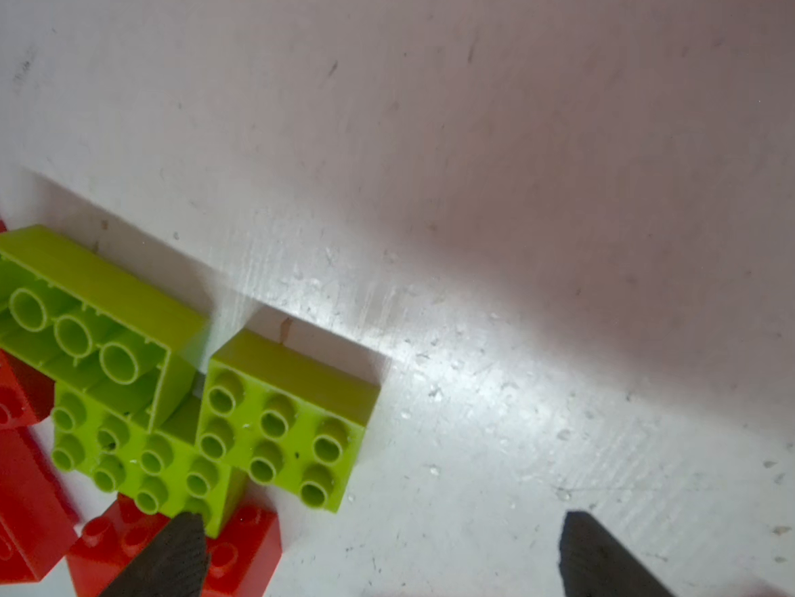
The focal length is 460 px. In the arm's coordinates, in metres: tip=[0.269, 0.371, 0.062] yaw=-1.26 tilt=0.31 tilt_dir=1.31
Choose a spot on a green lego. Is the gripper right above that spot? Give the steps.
Green lego: at (287, 410)
Where the gripper would land: (415, 404)
Gap right in the image ≈ -0.032 m
Gap up in the image ≈ 0.006 m
Image right, in the arm's axes = (cos(yaw), sin(yaw)) = (cos(-1.26), sin(-1.26)) = (0.306, -0.952)
Image up, in the arm's axes = (-sin(yaw), cos(yaw)) = (0.952, 0.306)
Move = gap right * image right + gap up * image up = -0.032 * (0.306, -0.952) + 0.006 * (0.952, 0.306) = (-0.004, 0.032) m
Goal = tip + move = (0.269, 0.371) + (-0.004, 0.032) = (0.265, 0.403) m
Length of the move = sqrt((-0.004)^2 + 0.032^2) = 0.032 m
Lined up (within 0.02 m)? 0.032 >= 0.02, so no
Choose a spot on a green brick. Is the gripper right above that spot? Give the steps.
Green brick: at (70, 314)
Where the gripper would land: (415, 404)
Gap right in the image ≈ -0.099 m
Gap up in the image ≈ 0.026 m
Image right, in the arm's axes = (cos(yaw), sin(yaw)) = (cos(-1.26), sin(-1.26)) = (0.306, -0.952)
Image up, in the arm's axes = (-sin(yaw), cos(yaw)) = (0.952, 0.306)
Move = gap right * image right + gap up * image up = -0.099 * (0.306, -0.952) + 0.026 * (0.952, 0.306) = (-0.006, 0.102) m
Goal = tip + move = (0.269, 0.371) + (-0.006, 0.102) = (0.263, 0.473) m
Length of the move = sqrt((-0.006)^2 + 0.102^2) = 0.102 m
Lined up (within 0.02 m)? 0.102 >= 0.02, so no
